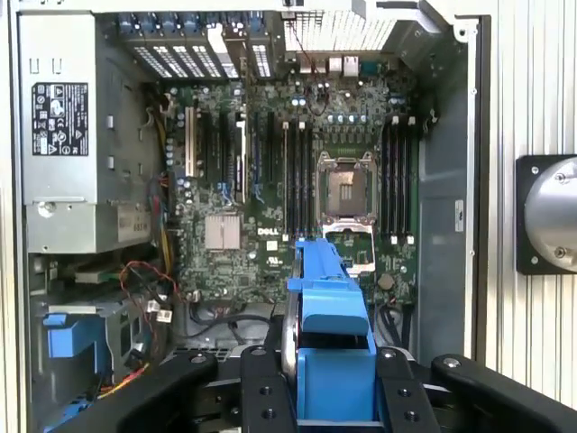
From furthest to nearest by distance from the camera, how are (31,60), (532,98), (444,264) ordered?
(532,98) > (444,264) > (31,60)

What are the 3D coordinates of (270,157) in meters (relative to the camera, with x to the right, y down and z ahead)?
(-0.025, -0.076, 0.443)

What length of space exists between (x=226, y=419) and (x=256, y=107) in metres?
0.404

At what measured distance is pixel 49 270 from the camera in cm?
34.0

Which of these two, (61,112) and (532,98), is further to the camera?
(532,98)

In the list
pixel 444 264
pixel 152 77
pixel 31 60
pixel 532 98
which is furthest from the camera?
pixel 532 98

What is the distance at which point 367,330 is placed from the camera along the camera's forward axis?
0.313 ft

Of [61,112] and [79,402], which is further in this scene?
[79,402]

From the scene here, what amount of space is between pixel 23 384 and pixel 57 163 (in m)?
0.203

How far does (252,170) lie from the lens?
16.77 inches

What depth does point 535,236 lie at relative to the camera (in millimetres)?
458

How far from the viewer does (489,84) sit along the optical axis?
11.88 inches

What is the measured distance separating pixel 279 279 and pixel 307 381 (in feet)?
1.207

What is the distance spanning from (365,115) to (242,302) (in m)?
0.288

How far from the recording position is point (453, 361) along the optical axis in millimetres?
99

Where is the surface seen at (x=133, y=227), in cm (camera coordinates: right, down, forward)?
(-17.1, 1.0, 38.4)

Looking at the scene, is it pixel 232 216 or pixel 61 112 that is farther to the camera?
pixel 232 216

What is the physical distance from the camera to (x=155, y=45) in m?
0.354

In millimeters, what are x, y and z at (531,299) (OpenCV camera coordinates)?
(329, 111, 477)

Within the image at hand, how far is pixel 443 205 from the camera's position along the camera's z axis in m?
0.380

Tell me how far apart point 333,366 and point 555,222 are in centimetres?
46.7

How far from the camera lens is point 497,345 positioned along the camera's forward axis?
475 mm

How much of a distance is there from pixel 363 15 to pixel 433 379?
309 mm
